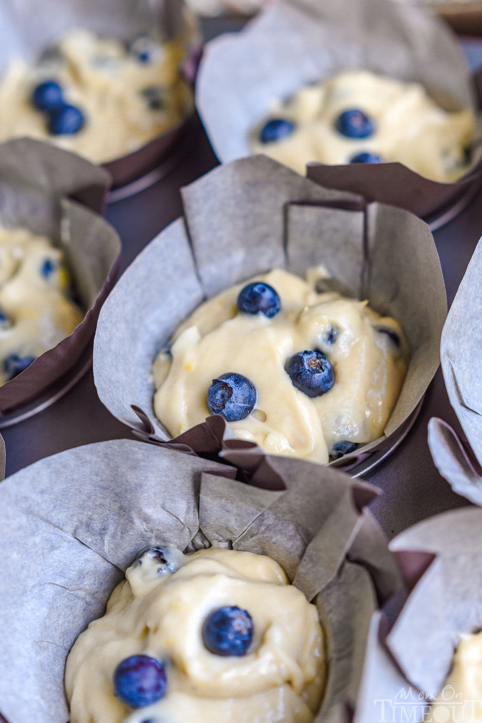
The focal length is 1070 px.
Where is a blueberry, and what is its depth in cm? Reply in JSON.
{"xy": [139, 681], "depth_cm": 22.5}
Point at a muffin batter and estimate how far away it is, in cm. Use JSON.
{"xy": [266, 363], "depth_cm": 26.6}
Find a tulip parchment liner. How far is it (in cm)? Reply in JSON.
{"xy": [250, 246], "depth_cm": 29.3}
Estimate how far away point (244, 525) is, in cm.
24.9
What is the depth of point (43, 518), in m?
0.245
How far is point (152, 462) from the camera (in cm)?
24.4
